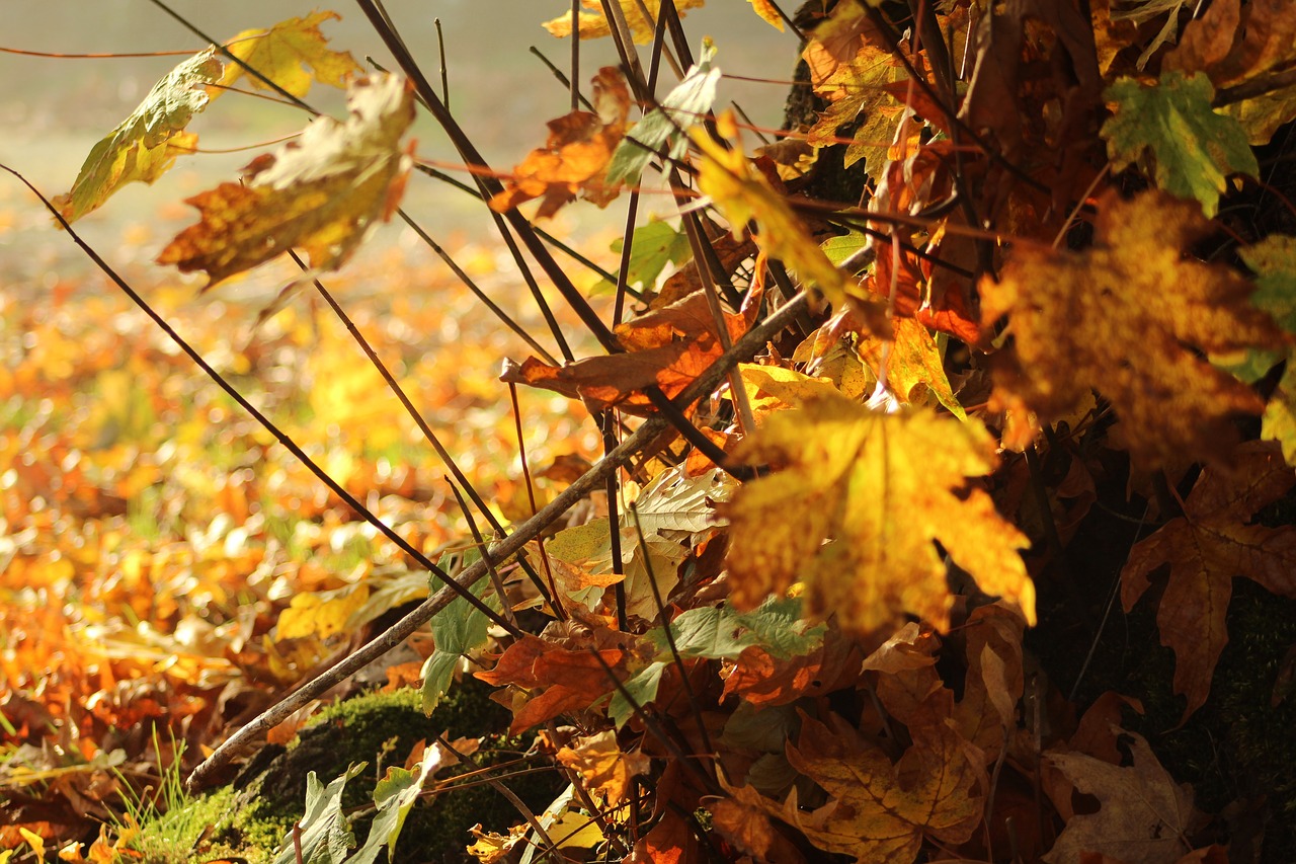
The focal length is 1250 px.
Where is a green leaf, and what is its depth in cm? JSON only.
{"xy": [144, 138], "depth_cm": 68.6}
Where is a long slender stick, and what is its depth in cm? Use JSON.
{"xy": [496, 551], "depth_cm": 68.3}
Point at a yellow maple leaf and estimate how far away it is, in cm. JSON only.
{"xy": [1132, 331], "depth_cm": 47.8}
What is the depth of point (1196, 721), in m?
0.721
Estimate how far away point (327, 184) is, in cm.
48.0
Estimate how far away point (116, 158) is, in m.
0.698
